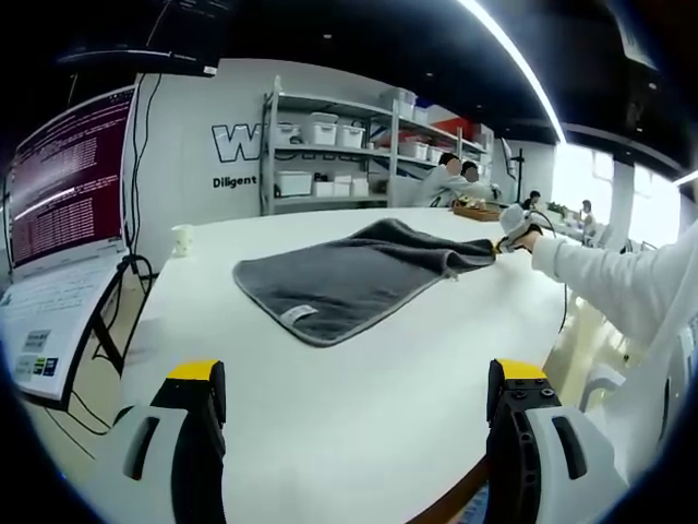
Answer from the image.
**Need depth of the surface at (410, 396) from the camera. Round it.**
About 0.21 m.

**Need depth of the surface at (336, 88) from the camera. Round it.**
About 2.52 m.

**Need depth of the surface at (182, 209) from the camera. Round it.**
About 2.03 m.

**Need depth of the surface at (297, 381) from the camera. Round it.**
About 0.22 m.

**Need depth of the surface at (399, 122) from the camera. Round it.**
About 2.75 m.

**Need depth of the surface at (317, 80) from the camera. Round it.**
About 2.35 m.

